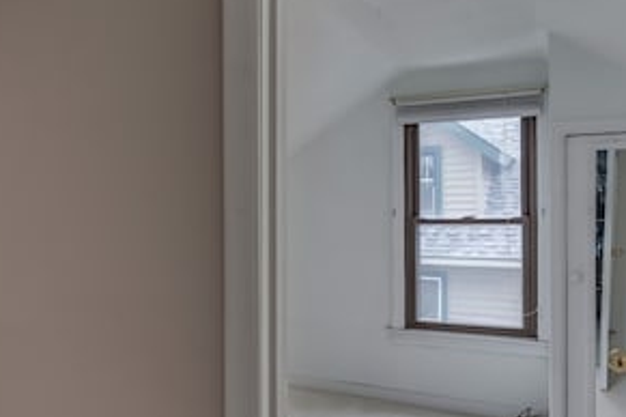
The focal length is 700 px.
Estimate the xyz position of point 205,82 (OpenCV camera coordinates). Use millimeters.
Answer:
(-195, -226, 1247)

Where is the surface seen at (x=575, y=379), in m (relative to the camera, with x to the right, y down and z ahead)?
(1.36, 0.92, 4.15)

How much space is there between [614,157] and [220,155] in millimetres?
3367

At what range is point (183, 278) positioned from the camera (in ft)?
4.17

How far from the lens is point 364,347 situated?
5.54 m

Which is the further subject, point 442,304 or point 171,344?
point 442,304

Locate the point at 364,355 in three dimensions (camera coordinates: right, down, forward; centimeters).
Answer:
(36, 112, 554)

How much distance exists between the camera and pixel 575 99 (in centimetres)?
414

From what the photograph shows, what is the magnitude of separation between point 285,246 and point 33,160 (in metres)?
0.59

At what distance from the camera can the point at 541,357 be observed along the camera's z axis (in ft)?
16.4

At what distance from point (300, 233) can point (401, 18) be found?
7.37 feet

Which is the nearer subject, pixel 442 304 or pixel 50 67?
pixel 50 67

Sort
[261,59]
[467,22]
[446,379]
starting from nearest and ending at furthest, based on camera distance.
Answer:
[261,59], [467,22], [446,379]

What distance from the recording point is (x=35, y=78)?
142 centimetres

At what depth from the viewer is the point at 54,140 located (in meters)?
1.39

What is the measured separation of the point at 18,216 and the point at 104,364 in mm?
381

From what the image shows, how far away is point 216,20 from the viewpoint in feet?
4.05

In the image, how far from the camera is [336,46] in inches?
166

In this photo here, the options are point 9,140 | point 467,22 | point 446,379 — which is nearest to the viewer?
point 9,140

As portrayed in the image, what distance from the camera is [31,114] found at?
142 centimetres

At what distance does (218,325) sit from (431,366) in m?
4.28

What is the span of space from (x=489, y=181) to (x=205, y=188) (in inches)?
165
